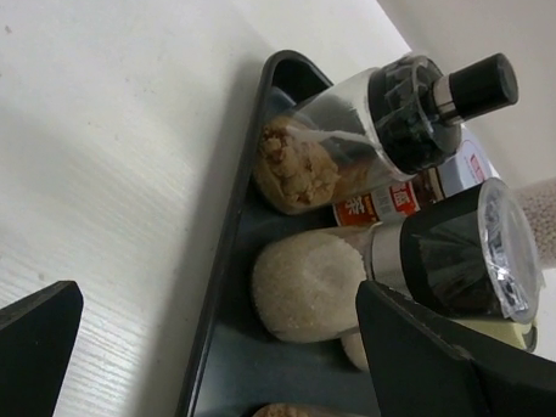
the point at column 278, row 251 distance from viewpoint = 0.264 m
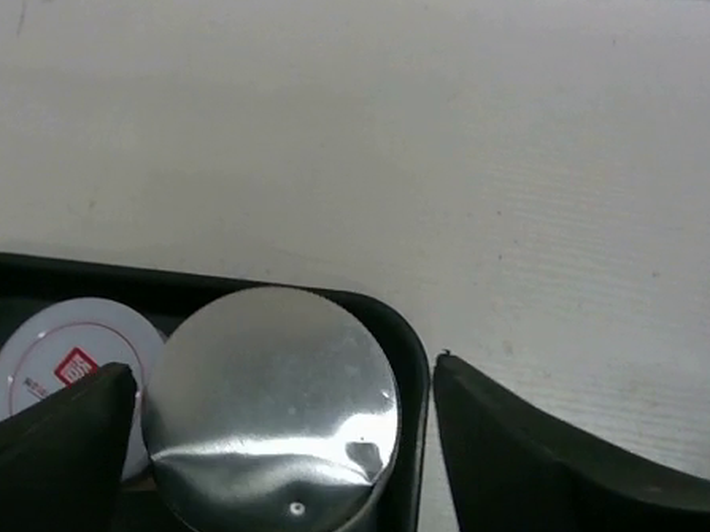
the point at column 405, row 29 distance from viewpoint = 0.354 m
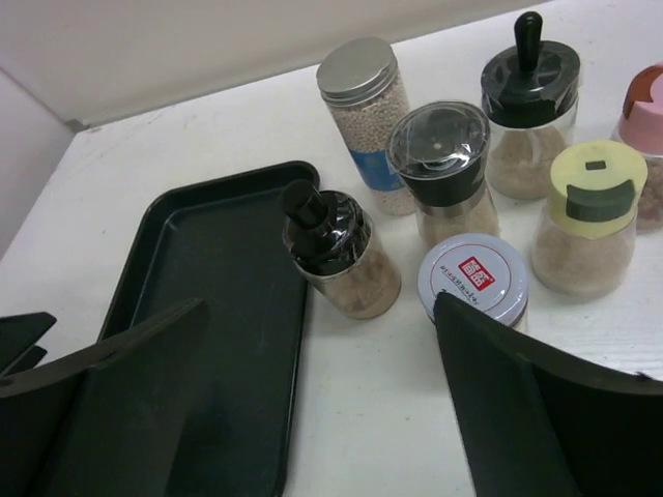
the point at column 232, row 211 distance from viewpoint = 0.483 m
